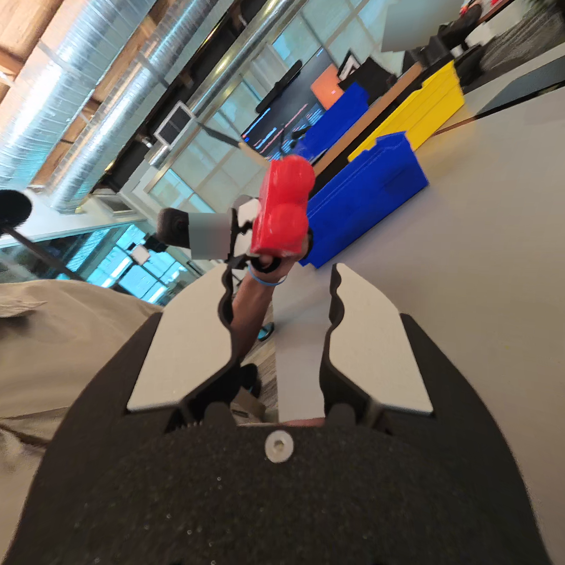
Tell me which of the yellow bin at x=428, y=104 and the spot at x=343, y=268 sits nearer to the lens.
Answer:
The spot at x=343, y=268.
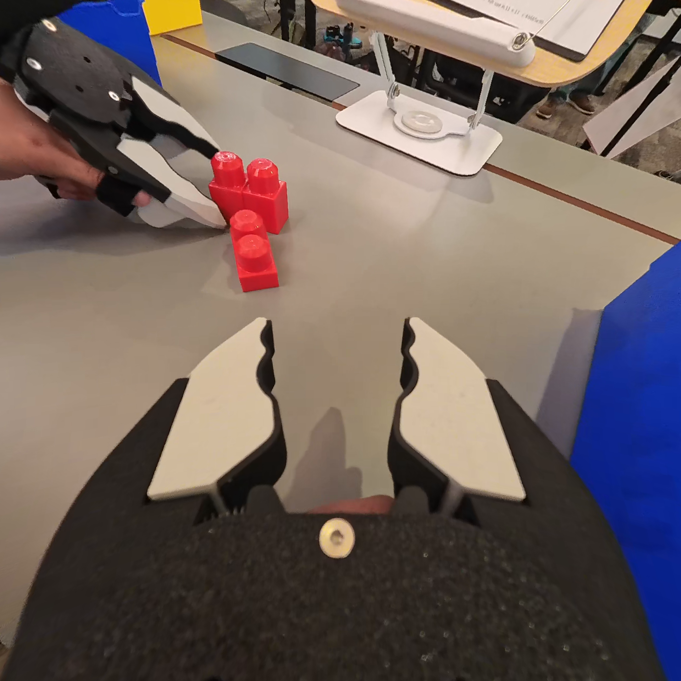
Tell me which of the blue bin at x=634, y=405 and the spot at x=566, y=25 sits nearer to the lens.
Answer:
The blue bin at x=634, y=405.
